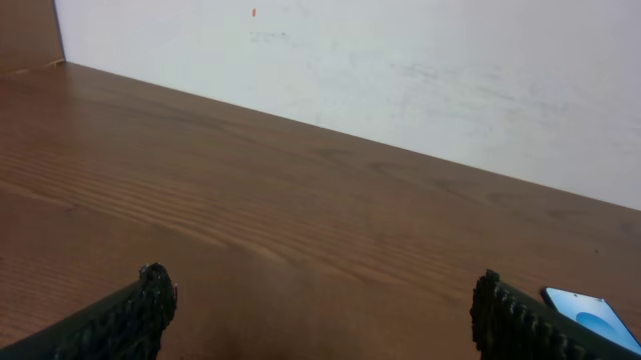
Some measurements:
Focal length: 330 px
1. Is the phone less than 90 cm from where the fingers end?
Yes.
